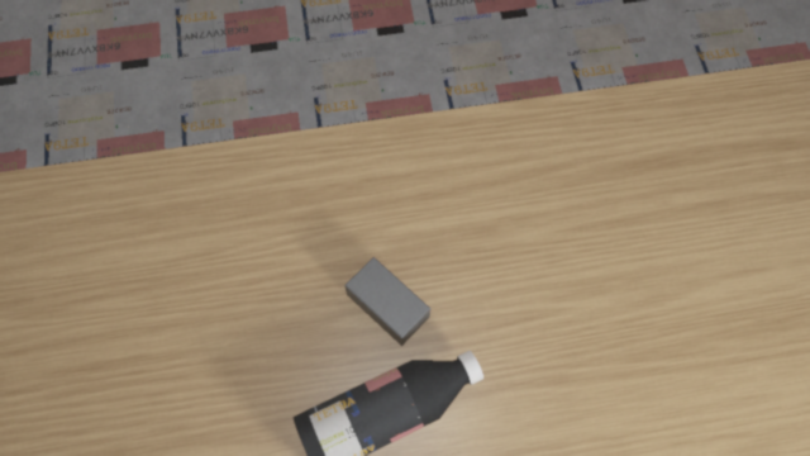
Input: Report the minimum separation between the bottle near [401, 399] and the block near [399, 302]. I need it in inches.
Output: Approx. 0.9 inches.
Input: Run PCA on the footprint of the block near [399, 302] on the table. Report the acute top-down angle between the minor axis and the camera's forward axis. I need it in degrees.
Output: Approx. 43 deg.
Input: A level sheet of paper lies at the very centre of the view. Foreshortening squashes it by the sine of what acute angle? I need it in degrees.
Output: Approx. 68 deg.
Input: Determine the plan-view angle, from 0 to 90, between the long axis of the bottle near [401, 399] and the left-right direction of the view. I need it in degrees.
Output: Approx. 26 deg.
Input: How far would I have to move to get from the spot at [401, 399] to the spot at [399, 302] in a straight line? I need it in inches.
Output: Approx. 4.0 inches.
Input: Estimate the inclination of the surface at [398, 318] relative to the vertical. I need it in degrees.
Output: Approx. 90 deg.
